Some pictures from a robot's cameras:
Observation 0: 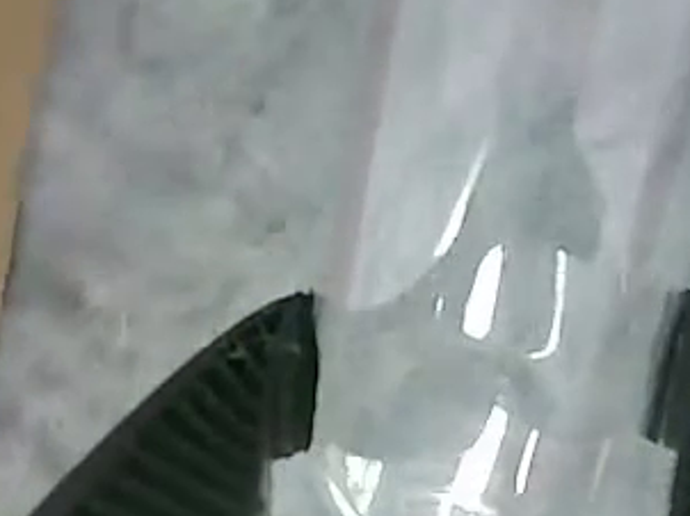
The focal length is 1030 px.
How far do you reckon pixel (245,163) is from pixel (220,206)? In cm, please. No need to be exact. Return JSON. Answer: {"value_cm": 1}
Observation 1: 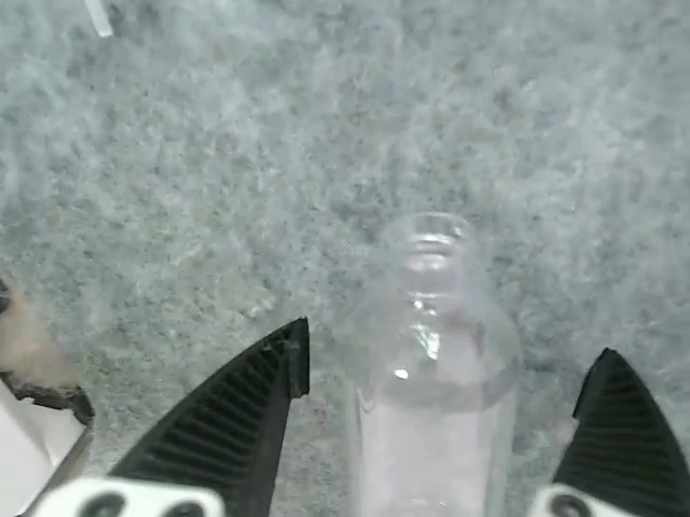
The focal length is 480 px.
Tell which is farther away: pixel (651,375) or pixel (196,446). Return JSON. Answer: {"value": "pixel (651,375)"}
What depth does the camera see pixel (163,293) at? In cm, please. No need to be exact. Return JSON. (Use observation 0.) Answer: {"value_cm": 21}
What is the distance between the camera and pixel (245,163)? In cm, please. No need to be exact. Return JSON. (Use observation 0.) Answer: {"value_cm": 19}
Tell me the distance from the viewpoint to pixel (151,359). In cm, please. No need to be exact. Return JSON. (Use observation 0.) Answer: {"value_cm": 22}
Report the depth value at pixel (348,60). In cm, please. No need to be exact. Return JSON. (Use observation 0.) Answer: {"value_cm": 18}
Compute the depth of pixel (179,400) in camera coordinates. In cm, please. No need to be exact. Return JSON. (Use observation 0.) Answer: {"value_cm": 11}
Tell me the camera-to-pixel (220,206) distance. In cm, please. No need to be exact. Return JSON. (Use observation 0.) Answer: {"value_cm": 20}
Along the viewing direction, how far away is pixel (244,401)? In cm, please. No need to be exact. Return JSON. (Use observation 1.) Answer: {"value_cm": 10}
